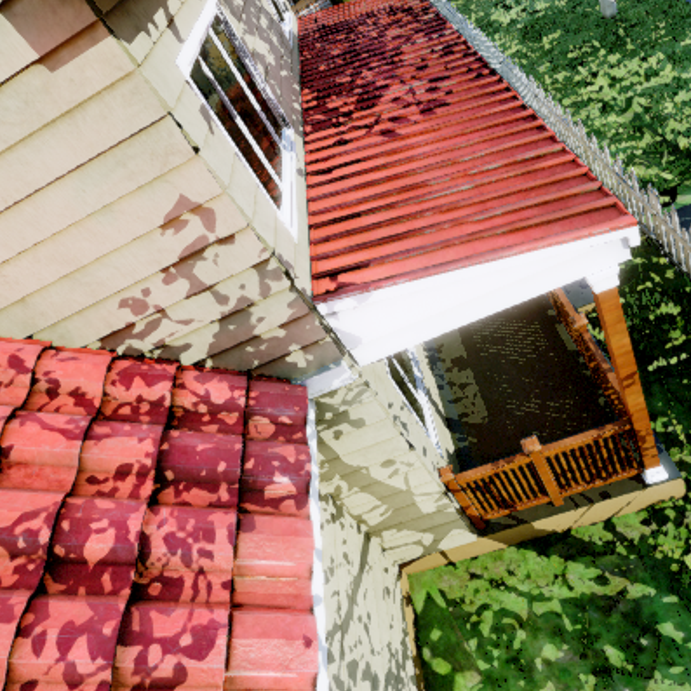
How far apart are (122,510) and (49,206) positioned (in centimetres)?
169

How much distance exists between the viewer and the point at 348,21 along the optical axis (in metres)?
8.33

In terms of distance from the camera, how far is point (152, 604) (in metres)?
2.73

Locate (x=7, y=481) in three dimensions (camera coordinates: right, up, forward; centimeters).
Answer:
(-178, -70, 295)

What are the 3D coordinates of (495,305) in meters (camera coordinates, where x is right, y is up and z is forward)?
(1.01, 0.29, 3.83)

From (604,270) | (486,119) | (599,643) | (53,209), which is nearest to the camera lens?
(53,209)

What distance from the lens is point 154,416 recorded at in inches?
137

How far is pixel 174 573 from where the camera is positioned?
2.90 meters

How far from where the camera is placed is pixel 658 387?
650 cm

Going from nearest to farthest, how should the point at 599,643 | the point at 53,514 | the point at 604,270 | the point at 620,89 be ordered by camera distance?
1. the point at 53,514
2. the point at 604,270
3. the point at 599,643
4. the point at 620,89

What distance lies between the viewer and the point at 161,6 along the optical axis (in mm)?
3096

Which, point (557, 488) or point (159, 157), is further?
point (557, 488)

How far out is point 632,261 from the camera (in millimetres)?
7689

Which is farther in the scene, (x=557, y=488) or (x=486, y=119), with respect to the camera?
(x=557, y=488)

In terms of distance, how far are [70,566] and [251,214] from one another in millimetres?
2031

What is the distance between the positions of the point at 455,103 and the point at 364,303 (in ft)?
9.08

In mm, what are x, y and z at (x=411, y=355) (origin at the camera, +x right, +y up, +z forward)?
(776, -88, 6723)

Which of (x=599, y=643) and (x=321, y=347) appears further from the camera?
(x=599, y=643)

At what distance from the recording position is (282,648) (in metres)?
2.73

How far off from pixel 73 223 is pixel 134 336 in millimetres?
891

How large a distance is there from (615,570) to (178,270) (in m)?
4.88

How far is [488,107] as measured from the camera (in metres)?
5.02

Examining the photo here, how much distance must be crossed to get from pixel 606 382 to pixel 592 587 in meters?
1.92
